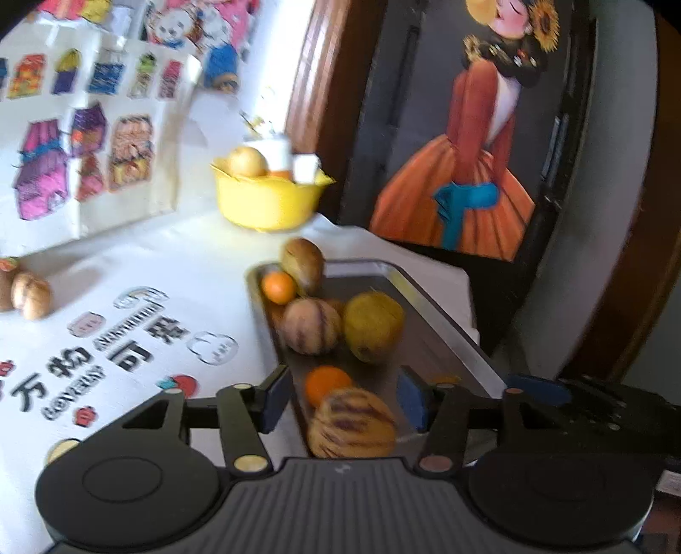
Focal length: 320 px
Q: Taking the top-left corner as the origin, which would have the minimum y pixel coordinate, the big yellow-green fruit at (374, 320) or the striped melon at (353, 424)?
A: the big yellow-green fruit
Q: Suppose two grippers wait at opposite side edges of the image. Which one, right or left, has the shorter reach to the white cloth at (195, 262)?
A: left
